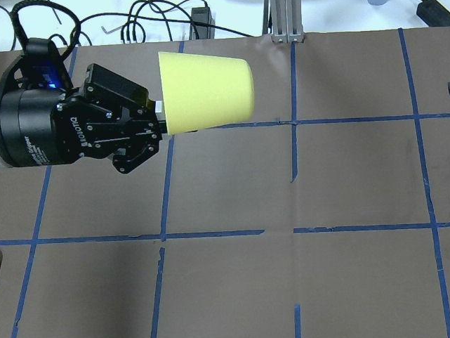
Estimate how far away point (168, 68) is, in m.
0.437
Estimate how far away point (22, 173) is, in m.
0.968
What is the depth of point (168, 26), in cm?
119.1
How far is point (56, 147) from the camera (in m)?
0.468
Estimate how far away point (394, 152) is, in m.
0.941
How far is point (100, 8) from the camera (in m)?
1.258
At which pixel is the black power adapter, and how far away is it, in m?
(429, 10), 1.164 m
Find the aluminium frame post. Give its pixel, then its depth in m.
(286, 19), 1.005 m
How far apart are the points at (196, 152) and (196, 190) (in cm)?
8.3
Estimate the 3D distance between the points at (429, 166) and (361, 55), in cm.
30.0
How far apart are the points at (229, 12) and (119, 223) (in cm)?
64.7
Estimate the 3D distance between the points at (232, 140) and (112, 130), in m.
0.500
